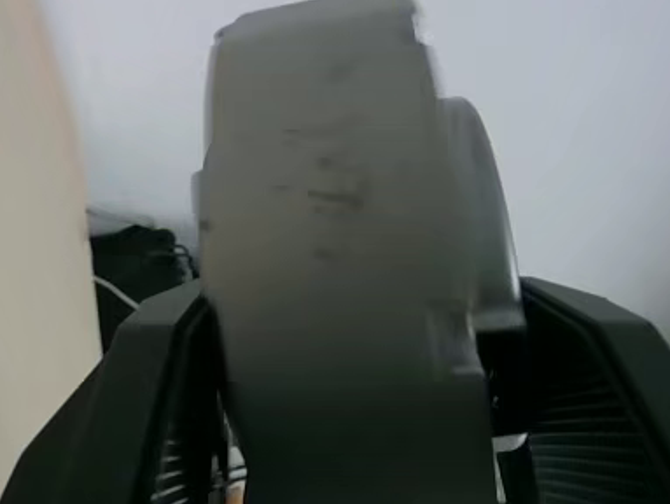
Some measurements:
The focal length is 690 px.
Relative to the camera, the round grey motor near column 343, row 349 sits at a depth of 8.0 centimetres.
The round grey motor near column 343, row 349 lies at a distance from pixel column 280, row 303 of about 0.9 centimetres.
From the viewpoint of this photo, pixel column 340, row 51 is 9.8 centimetres away.
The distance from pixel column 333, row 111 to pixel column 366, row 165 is 1.1 centimetres.
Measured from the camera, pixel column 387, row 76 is 9.5 centimetres away.
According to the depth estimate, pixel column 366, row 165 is 8.7 centimetres from the camera.
